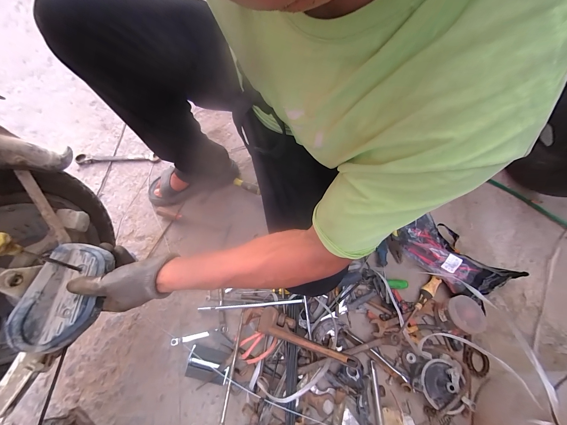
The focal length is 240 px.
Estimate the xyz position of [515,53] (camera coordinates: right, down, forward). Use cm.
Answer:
(13.4, -9.2, 13.9)

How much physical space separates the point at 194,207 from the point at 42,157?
391 mm

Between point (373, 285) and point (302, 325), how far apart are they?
8.64 inches

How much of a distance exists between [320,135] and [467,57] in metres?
0.140

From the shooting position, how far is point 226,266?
0.356m

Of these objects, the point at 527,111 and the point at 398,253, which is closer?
the point at 527,111

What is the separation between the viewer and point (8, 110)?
0.950 meters

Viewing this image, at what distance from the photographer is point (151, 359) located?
0.609 meters

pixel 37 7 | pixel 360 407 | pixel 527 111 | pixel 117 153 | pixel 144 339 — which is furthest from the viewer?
pixel 117 153

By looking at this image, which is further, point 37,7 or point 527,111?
point 37,7

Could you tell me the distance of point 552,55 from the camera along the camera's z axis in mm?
139

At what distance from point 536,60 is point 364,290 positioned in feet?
2.009

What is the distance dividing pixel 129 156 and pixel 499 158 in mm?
1001

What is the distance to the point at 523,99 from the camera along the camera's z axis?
15.1cm

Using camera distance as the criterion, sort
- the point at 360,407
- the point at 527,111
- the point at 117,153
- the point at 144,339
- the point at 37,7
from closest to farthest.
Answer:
the point at 527,111 < the point at 37,7 < the point at 360,407 < the point at 144,339 < the point at 117,153

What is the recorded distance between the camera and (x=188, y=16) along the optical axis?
439 mm

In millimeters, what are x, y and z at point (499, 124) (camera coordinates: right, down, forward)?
(141, -58, 158)

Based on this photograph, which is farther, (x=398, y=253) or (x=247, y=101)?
(x=398, y=253)

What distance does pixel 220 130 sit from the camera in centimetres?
91.6

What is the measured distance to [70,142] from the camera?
2.929 ft

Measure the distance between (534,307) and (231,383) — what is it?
30.48 inches

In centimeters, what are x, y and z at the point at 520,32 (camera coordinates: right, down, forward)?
(13.2, -10.1, 13.4)

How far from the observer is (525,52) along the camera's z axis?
0.455 ft
